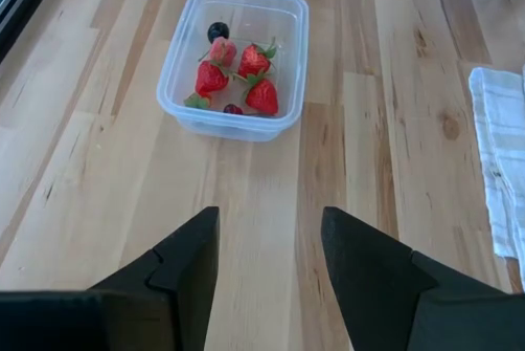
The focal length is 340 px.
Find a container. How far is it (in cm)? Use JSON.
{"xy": [263, 14], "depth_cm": 38.6}
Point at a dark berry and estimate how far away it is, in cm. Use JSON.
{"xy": [219, 30], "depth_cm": 35.9}
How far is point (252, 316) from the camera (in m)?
0.247
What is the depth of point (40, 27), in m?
0.369
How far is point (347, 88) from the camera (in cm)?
35.3
